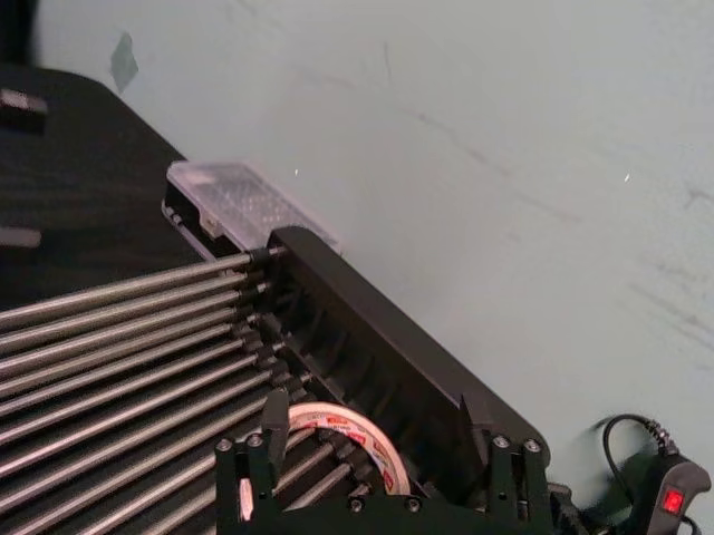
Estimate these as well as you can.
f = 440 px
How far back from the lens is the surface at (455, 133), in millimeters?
315mm.
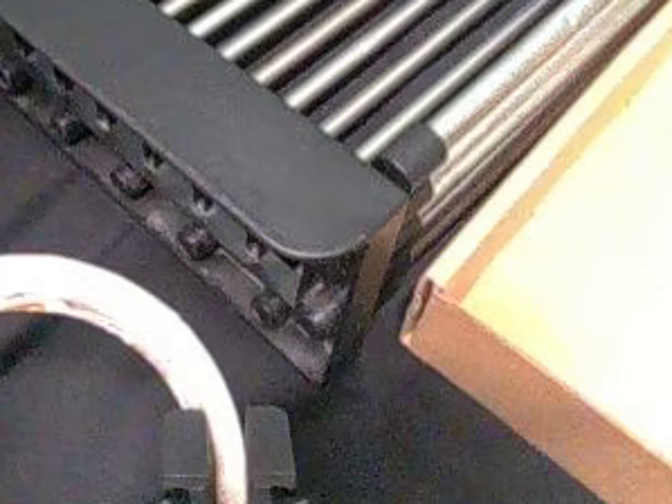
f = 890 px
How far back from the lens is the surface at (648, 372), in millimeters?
281mm.
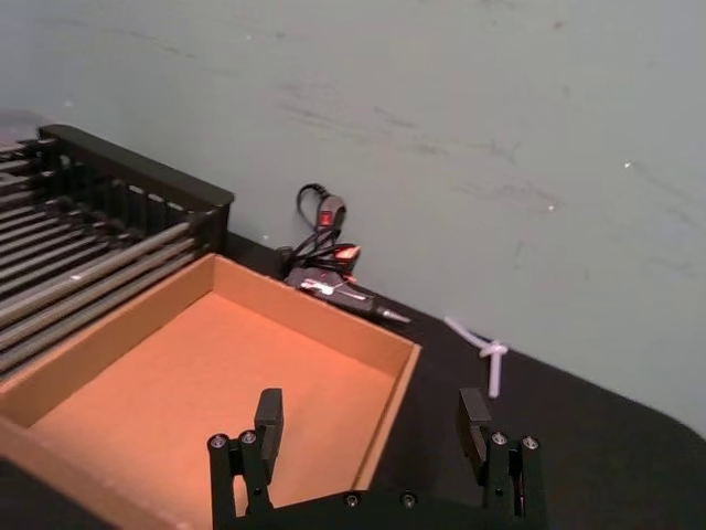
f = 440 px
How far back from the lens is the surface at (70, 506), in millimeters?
227mm.
